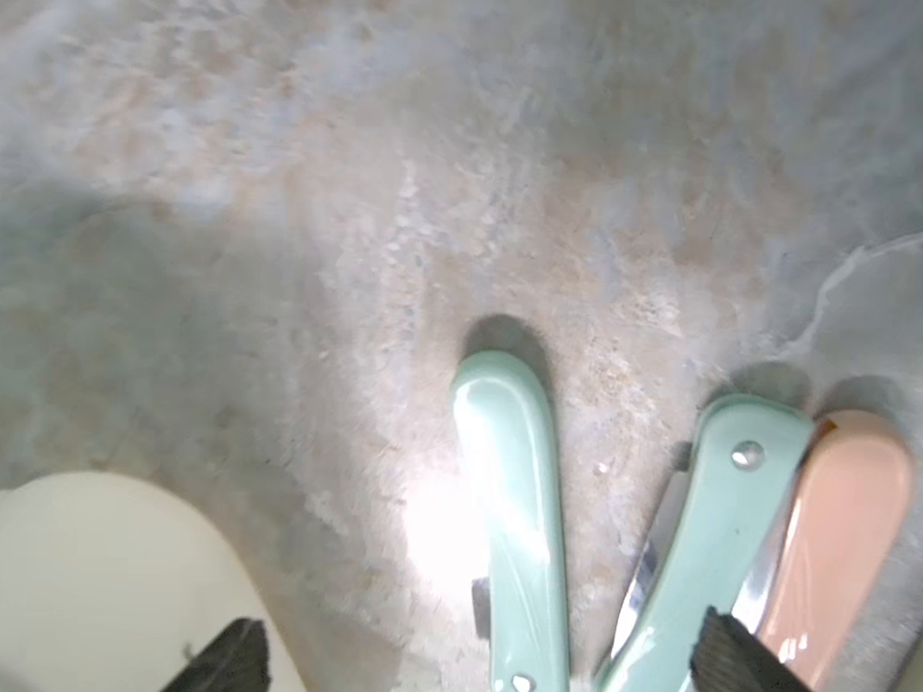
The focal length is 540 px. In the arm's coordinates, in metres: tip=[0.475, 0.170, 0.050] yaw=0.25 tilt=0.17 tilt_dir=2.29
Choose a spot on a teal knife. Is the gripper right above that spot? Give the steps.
Teal knife: at (502, 415)
Spot straight below the gripper: (483, 515)
Gap right in the image ≈ 0.004 m
Gap up in the image ≈ 0.026 m
Image right, in the arm's axes = (cos(yaw), sin(yaw)) = (cos(0.25), sin(0.25)) = (0.969, 0.247)
Image up, in the arm's axes = (-sin(yaw), cos(yaw)) = (-0.247, 0.969)
Move = gap right * image right + gap up * image up = 0.004 * (0.969, 0.247) + 0.026 * (-0.247, 0.969) = (-0.003, 0.026) m
Target = tip + move = (0.475, 0.170) + (-0.003, 0.026) = (0.472, 0.196) m
Distance to move = sqrt((-0.003)^2 + 0.026^2) = 0.026 m
Lined up (within 0.02 m)? 0.026 >= 0.02, so no
